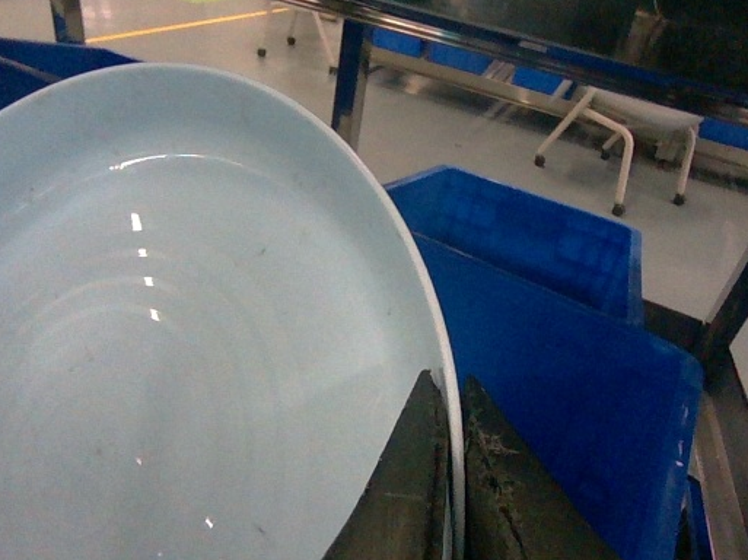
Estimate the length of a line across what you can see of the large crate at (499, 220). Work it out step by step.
Physical size ≈ 32.1 cm
Opposite edges: (401, 179), (640, 279)
Apparent size = sqrt((640 - 401)^2 + (279 - 179)^2) = 259 px
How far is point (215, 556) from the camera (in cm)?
11.3
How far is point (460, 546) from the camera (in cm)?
8.5
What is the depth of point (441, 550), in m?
0.069
